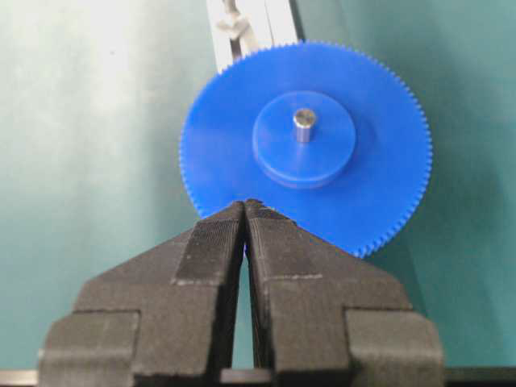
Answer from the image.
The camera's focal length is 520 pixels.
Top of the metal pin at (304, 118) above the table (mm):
80
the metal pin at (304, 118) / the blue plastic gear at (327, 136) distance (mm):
23
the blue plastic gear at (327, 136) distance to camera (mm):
294
